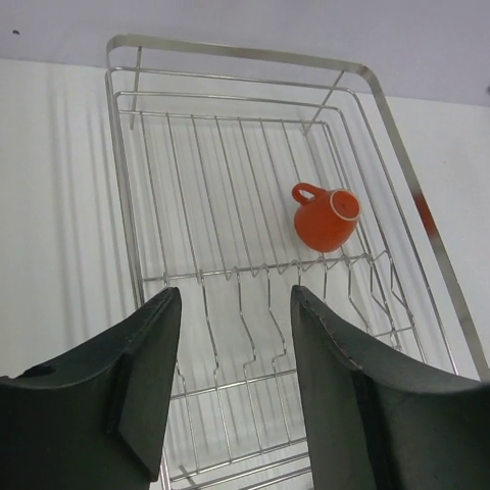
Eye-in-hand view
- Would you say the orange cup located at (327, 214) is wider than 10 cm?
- nope
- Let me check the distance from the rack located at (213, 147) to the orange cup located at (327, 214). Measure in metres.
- 0.166 m
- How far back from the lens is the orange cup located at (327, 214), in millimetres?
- 414 mm
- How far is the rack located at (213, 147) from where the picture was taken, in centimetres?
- 48.6 cm
